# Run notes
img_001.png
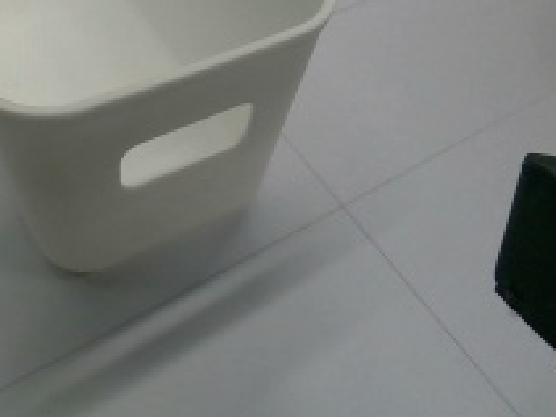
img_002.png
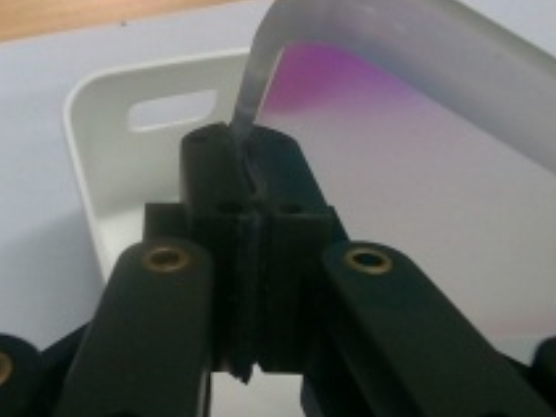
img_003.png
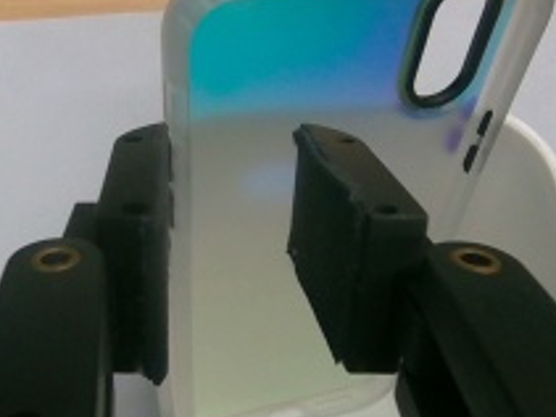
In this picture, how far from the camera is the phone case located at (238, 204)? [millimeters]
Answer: 130
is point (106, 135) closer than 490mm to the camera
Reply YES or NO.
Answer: YES.
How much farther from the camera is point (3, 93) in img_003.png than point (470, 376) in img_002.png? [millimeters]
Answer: 152
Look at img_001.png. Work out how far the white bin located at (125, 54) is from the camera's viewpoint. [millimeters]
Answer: 256
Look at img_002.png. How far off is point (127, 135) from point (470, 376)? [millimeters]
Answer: 208
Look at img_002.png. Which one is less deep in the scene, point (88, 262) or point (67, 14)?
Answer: point (88, 262)
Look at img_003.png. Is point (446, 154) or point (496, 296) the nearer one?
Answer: point (496, 296)
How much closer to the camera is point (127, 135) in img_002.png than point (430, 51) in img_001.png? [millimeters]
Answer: 47
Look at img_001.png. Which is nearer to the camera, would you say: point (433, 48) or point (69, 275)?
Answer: point (69, 275)
